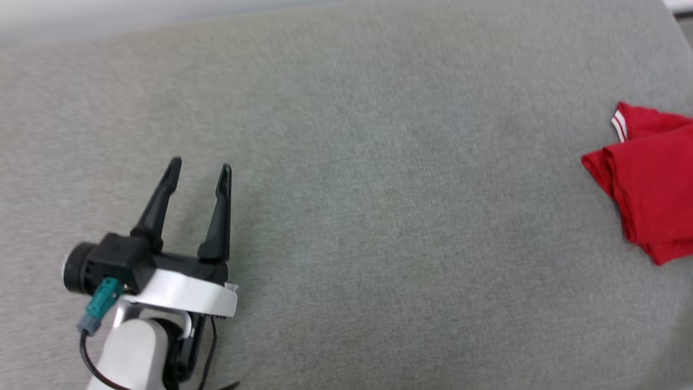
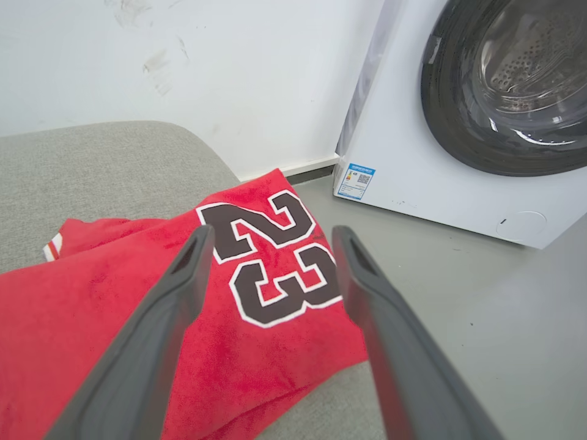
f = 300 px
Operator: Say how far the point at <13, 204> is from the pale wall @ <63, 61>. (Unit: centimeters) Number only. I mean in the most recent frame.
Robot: 30.5
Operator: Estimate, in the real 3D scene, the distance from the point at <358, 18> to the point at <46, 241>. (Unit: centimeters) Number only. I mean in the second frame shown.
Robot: 68.9
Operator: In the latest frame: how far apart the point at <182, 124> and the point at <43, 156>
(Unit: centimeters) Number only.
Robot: 31.7
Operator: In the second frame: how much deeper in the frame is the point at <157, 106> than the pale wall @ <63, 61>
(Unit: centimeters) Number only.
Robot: 11.8
